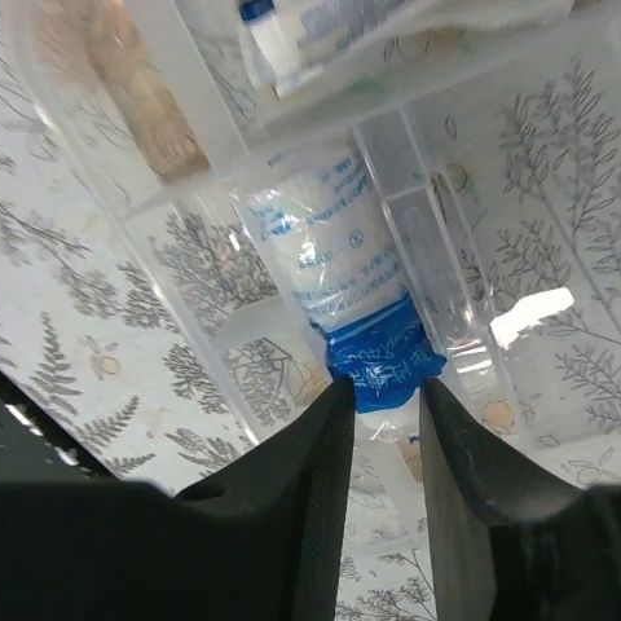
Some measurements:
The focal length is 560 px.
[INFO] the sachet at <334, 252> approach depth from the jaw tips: 2.2 centimeters
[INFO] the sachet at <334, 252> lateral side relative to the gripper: left
